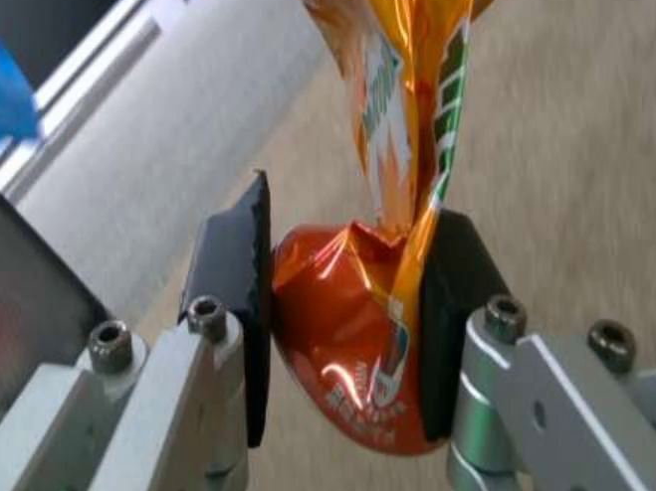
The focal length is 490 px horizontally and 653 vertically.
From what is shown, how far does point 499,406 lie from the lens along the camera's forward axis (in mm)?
90

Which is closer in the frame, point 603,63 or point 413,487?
point 413,487

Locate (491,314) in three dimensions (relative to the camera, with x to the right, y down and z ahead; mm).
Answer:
(29, 9, 92)

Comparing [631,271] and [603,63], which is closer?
[631,271]

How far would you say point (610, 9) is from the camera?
1.368ft

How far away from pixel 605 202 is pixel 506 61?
185 millimetres

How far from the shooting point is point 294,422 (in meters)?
0.377

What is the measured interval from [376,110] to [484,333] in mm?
46

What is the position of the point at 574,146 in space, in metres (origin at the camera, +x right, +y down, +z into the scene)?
(0.175, -0.054, 0.361)

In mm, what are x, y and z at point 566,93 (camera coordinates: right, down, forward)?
(186, -90, 394)

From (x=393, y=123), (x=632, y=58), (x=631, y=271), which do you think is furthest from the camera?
(x=632, y=58)

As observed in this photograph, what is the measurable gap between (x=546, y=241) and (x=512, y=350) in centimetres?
26.5

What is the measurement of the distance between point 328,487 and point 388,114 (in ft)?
0.855

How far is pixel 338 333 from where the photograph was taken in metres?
0.112

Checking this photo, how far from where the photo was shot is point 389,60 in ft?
0.340

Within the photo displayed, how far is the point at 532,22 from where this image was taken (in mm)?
477

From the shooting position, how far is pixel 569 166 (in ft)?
1.159

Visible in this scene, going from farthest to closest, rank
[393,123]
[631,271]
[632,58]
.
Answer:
[632,58] → [631,271] → [393,123]

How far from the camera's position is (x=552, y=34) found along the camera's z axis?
0.446 meters

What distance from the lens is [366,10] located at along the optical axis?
0.343 ft

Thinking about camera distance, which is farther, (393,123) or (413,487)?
(413,487)

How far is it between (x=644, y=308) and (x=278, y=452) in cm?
24.6

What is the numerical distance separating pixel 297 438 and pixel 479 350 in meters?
0.297
